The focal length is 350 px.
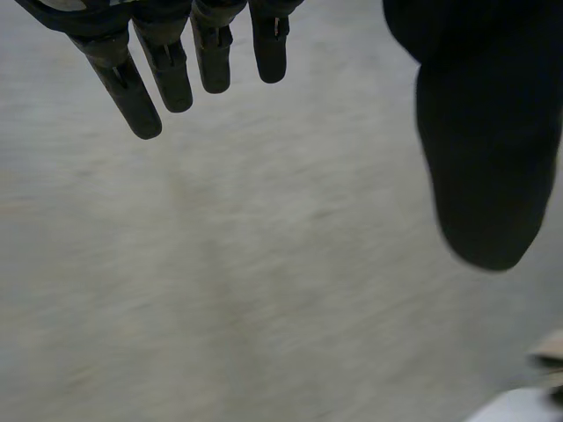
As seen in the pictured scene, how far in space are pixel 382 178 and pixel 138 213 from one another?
2.044 feet

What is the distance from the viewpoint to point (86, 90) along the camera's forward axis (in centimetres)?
73.1

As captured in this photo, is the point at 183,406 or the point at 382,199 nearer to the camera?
the point at 183,406

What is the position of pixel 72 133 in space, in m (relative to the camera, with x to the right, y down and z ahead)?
(-0.424, -0.163, 0.692)

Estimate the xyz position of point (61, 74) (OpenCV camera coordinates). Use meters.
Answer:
(-0.466, -0.295, 0.721)

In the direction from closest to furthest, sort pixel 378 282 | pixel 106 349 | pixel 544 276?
pixel 106 349, pixel 378 282, pixel 544 276

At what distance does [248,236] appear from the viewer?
0.755 m

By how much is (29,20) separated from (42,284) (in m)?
0.568

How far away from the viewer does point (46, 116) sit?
683 mm

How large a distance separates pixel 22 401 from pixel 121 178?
0.410 meters

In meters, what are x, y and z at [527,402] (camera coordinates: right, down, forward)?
(0.557, 0.428, 0.779)

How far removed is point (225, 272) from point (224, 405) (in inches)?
9.71

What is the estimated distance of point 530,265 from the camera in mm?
1041

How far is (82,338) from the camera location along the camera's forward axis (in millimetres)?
591

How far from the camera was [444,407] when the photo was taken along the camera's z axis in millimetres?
792

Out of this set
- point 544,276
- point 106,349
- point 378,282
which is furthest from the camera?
point 544,276

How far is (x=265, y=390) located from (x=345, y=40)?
1.003 meters

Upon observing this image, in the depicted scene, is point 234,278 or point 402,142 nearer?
point 234,278

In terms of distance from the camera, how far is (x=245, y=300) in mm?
711

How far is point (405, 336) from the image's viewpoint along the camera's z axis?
0.815 metres

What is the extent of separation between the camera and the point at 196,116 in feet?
2.636

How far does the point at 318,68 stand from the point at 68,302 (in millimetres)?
848

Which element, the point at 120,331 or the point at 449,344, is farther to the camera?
the point at 449,344
